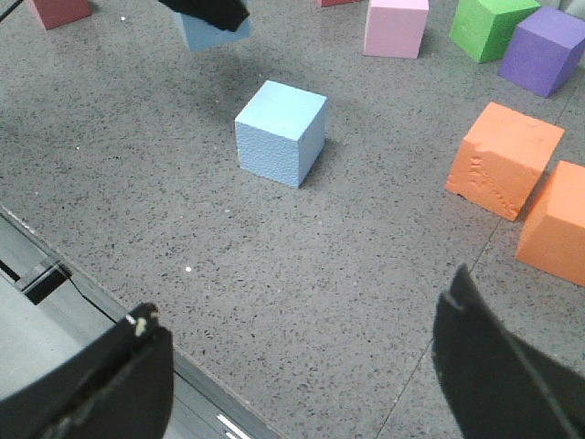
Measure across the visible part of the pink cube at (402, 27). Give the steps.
Physical span ≈ 6.3 cm
Edges: (366, 25), (424, 29)
Span in pixels = √((424 - 366)² + (29 - 25)²) = 58 px
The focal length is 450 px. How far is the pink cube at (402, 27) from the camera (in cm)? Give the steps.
Distance = focal length × physical span / span in pixels = 450 × 6.3 / 58 = 48.9 cm
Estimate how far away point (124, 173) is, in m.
0.416
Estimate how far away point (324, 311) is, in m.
0.330
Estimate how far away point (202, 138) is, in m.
0.446
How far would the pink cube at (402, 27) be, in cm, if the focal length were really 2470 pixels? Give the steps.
Distance = focal length × physical span / span in pixels = 2470 × 6.3 / 58 = 268.3 cm
